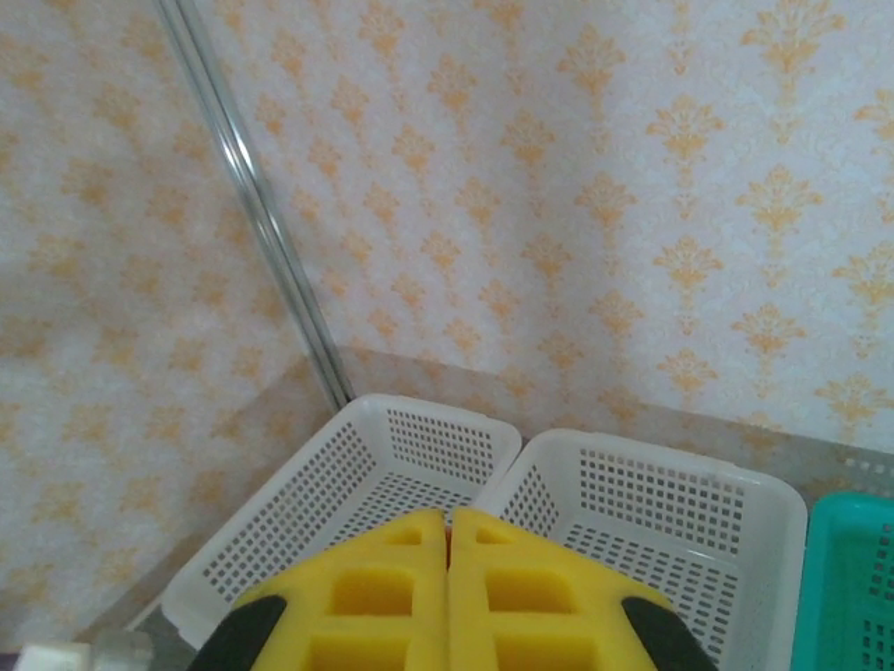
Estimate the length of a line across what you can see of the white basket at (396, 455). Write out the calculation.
Physical span ≈ 36.9 cm
Edges: (175, 577), (481, 415)
Span in pixels = √((481 - 175)² + (577 - 415)²) = 346 px
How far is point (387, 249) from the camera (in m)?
0.717
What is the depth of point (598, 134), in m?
0.481
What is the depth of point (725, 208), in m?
0.455
